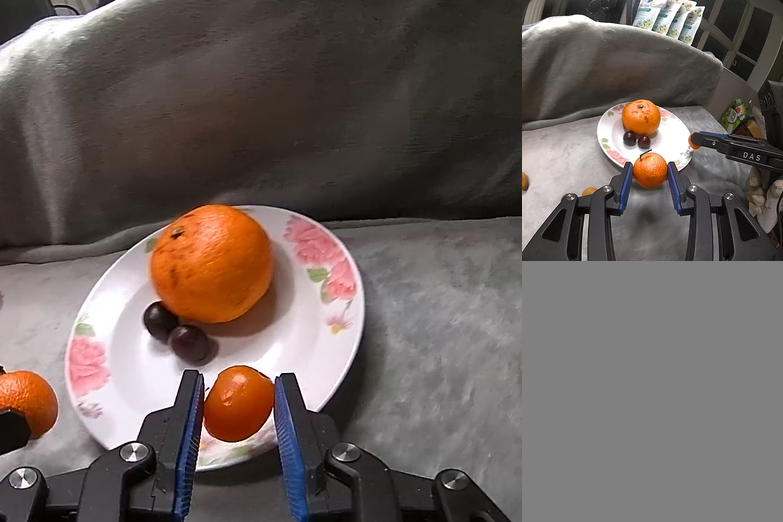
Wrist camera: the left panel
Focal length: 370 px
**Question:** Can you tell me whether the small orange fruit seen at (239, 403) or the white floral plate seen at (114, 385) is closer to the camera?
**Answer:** the small orange fruit

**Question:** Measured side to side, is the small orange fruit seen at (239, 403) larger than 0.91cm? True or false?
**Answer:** true

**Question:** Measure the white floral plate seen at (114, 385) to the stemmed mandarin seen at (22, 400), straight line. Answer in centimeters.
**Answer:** roughly 7.4cm

